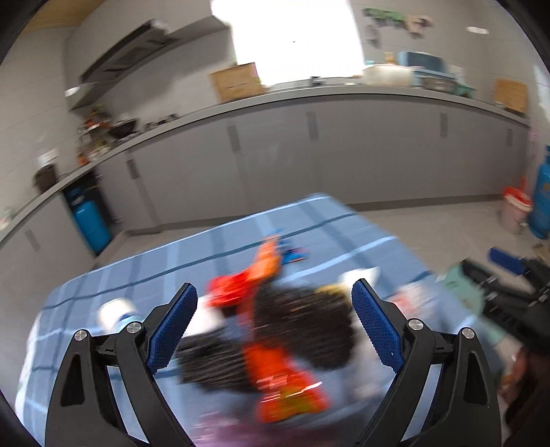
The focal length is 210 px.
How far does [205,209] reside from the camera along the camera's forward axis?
54.90 inches

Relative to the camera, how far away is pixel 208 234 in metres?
0.46

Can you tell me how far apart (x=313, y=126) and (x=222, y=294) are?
1.01 m

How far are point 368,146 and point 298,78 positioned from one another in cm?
81.5

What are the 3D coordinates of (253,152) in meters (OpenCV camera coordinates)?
(-0.108, -0.410, 1.140)

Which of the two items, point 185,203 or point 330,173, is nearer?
point 330,173

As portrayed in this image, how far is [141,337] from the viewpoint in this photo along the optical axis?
0.201 feet

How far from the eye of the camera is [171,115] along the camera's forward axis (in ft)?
4.44

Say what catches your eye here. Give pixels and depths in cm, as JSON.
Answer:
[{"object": "white bottle", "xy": [115, 315], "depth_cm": 22.3}]

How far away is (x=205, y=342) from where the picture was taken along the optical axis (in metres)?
0.19

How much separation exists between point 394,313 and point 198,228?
151.5 centimetres

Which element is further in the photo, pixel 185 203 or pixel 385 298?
pixel 185 203

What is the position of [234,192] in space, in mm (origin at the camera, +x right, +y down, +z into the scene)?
(-235, -207, 1297)

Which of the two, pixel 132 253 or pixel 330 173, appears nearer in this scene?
pixel 330 173

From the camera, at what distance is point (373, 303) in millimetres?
83

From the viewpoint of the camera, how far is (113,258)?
142.1 centimetres

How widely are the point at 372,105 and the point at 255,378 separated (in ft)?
3.93

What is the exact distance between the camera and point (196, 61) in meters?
1.27
